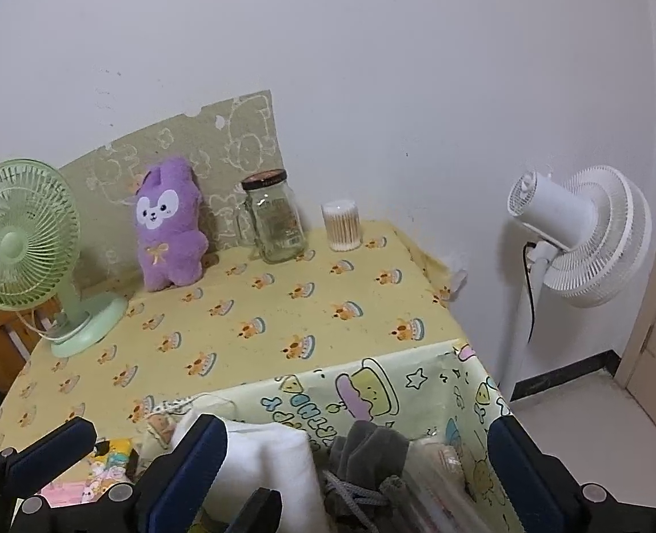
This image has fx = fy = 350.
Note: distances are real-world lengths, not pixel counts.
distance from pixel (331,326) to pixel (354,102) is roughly 0.415 m
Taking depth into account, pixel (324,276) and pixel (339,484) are 0.358 m apart.
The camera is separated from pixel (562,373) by 0.994 m.
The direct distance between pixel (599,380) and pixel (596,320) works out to 0.312 m.
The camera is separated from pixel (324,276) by 0.501 m.
